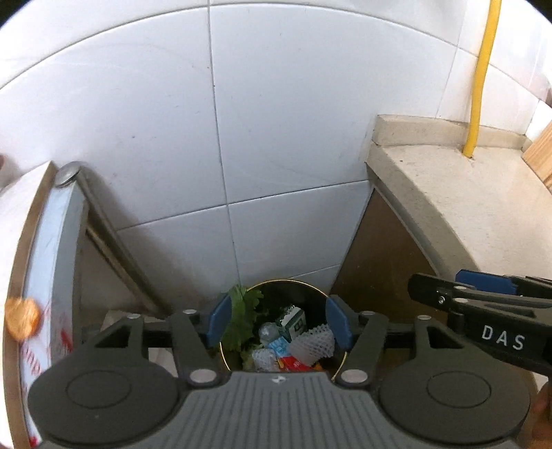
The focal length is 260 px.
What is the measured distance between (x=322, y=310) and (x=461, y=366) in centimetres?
45.8

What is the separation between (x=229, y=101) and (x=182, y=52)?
0.236ft

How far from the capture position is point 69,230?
16.4 cm

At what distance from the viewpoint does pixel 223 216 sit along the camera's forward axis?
351 millimetres

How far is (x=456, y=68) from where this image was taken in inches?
9.46

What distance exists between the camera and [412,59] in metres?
0.226

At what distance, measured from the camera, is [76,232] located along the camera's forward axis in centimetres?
17.5

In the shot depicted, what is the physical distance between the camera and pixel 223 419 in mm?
44

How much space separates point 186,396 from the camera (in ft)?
0.166

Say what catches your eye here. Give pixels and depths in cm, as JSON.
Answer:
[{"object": "round black gold-rimmed trash bin", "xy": [311, 288], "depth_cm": 48.2}]

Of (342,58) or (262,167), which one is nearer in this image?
(342,58)

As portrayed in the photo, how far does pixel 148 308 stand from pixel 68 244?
28.5cm

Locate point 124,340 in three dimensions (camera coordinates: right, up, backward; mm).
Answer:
(-57, -37, -79)

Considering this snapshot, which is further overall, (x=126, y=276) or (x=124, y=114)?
(x=126, y=276)

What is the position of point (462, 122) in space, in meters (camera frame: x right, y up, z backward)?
(0.316, 0.201, -0.321)

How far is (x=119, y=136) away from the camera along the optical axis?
0.212 metres

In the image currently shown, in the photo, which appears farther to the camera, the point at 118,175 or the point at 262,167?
the point at 262,167

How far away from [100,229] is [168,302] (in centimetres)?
26.3
